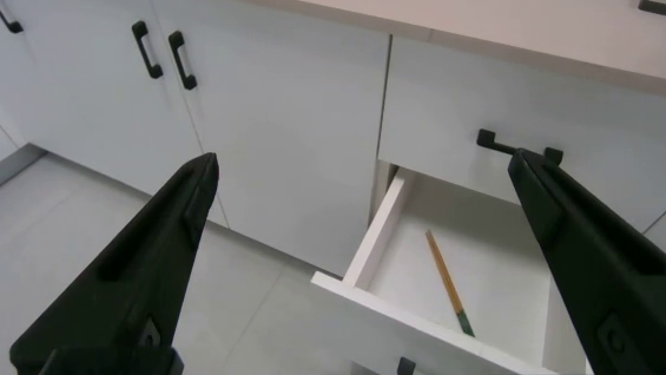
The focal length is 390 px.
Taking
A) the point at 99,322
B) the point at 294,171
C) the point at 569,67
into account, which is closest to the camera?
the point at 99,322

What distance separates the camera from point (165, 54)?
66.2 cm

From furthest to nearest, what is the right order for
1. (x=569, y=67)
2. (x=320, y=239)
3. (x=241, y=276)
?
(x=241, y=276), (x=320, y=239), (x=569, y=67)

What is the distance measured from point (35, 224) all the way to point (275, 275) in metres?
0.72

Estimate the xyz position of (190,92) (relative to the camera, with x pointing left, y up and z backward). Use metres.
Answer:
(0.257, 0.171, -0.698)

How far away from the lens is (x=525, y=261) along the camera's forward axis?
68.8cm

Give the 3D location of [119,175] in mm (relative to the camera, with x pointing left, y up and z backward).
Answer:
(587, 34, -1066)

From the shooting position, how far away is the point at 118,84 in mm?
782

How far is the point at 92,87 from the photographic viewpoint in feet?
2.73

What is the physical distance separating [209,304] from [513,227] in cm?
73.3

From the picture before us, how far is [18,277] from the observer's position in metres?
1.02

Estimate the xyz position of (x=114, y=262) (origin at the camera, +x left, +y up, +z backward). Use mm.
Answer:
(47, -16, -83)

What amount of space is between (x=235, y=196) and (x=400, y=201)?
1.300 feet

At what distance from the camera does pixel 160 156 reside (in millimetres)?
898

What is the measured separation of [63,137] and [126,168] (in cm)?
21.9

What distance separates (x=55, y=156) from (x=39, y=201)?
17.2cm

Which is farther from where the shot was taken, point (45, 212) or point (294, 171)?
point (45, 212)

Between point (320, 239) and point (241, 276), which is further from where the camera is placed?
point (241, 276)

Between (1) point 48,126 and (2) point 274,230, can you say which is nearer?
(2) point 274,230

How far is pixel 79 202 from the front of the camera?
1.16 m

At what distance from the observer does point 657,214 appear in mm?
478

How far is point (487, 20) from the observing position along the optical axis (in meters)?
0.44

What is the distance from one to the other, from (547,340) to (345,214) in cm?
39.3
